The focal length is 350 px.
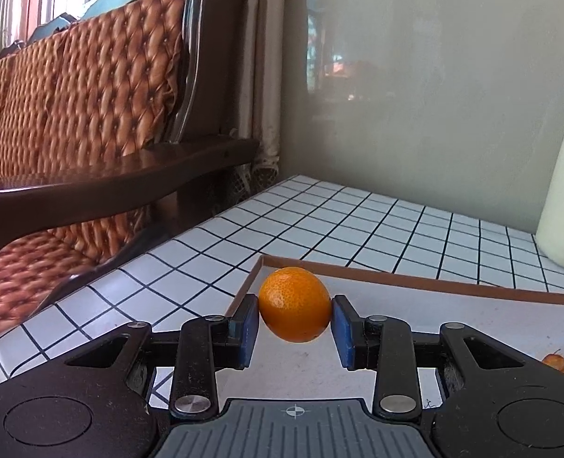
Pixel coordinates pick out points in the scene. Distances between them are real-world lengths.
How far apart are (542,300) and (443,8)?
0.477 meters

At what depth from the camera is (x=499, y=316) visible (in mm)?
253

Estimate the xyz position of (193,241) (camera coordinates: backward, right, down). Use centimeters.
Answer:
(-40.1, -10.4, 1.5)

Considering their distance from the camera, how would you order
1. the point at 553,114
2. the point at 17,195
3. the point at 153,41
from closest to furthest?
the point at 17,195 → the point at 553,114 → the point at 153,41

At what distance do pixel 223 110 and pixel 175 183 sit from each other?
8.34 inches

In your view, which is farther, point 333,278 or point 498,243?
point 498,243

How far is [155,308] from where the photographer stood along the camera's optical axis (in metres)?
0.289

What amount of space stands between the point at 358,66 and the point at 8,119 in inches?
45.54

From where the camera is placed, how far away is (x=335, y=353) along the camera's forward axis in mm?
250

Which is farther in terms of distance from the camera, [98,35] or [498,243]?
[98,35]

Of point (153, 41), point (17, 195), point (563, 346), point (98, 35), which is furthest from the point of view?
point (98, 35)

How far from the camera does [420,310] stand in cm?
27.0

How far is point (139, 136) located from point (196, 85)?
128 millimetres

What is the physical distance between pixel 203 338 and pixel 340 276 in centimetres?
20.0

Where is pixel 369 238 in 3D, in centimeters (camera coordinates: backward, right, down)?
(-43.3, 10.9, 1.2)

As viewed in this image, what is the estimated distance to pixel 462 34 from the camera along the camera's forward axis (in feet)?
1.477

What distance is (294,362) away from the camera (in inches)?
9.48

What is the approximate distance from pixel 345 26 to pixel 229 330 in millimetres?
602

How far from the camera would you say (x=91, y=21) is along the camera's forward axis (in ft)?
2.061

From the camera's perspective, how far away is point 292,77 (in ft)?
2.072

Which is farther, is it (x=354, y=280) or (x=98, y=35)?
(x=98, y=35)

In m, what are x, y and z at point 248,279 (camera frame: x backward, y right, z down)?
(-0.260, -0.025, 0.038)

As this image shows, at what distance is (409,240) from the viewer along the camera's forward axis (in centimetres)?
43.1
